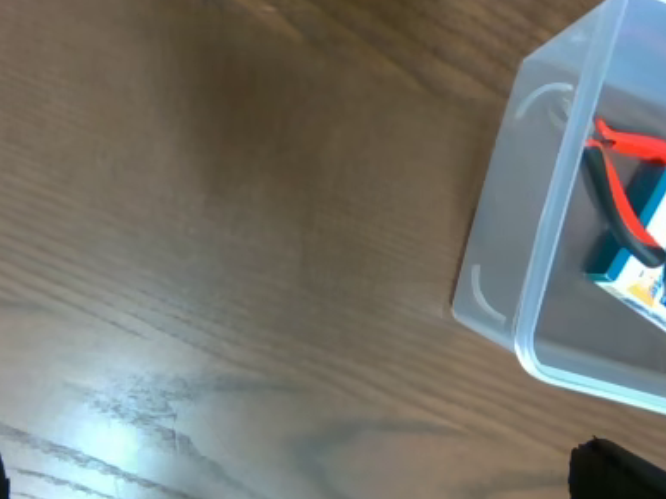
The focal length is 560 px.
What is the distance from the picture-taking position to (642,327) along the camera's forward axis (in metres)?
0.361

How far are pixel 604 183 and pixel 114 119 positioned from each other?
271mm

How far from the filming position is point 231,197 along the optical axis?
0.301 meters

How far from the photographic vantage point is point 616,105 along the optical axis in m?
0.350

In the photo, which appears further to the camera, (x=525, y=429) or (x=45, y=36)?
(x=525, y=429)

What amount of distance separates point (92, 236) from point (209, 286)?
0.066 metres

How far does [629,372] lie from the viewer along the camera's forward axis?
357mm

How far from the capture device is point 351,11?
1.025 feet

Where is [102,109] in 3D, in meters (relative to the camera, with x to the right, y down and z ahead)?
(-0.119, -0.072, 0.285)

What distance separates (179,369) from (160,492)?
0.070 meters

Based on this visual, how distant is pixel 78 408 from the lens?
0.286 meters

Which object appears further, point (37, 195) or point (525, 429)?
point (525, 429)

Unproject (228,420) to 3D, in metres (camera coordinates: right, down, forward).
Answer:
(-0.058, 0.095, 0.303)

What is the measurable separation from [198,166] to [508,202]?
162 millimetres

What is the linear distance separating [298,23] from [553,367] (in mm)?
216

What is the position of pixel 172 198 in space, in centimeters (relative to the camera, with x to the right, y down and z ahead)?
(-8.5, -2.7, 29.4)

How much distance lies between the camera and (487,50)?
33.1 cm

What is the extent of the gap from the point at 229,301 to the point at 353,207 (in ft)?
0.284

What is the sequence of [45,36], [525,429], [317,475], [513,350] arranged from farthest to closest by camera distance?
[525,429]
[317,475]
[45,36]
[513,350]

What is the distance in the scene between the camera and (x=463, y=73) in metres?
0.328

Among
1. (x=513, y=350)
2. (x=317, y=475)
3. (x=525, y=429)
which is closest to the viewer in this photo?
(x=513, y=350)

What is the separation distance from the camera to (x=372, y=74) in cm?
31.6
